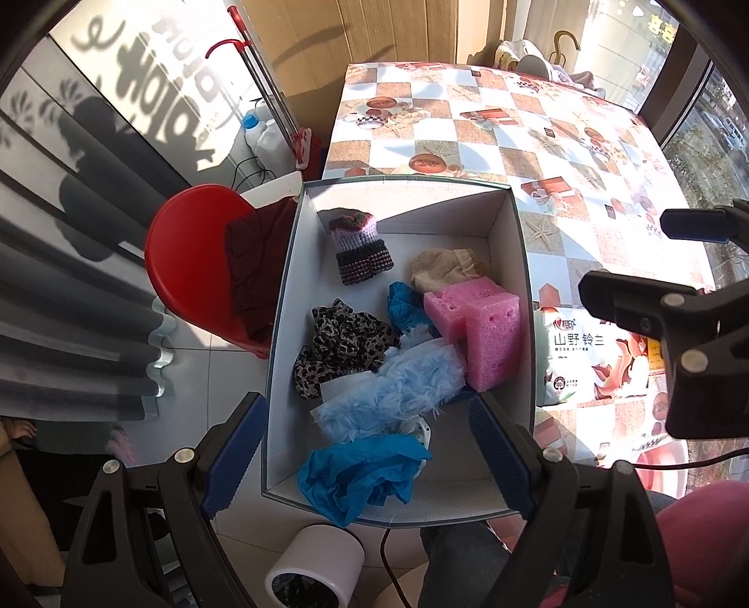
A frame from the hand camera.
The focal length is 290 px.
- Which one is deeper in the image, the box at [420, 212] or the blue cloth at [341, 478]?
- The box
- How wide do my fingers need to spread to hold the knitted sock at [363, 256] (centimeters)? No need to be exact.
- Around 5 cm
- What distance is the red stool from the camera at (centimeters)? No need to be exact.
- Around 48 cm
- Roughly how far is the box at [420, 212] from the blue cloth at [341, 478] in the actual scene (centimeters)? No need to be exact.
- Around 26 cm
- what is distance of the knitted sock at [363, 256] to the camera
(in centimeters) No need to be exact.
- Around 28 cm
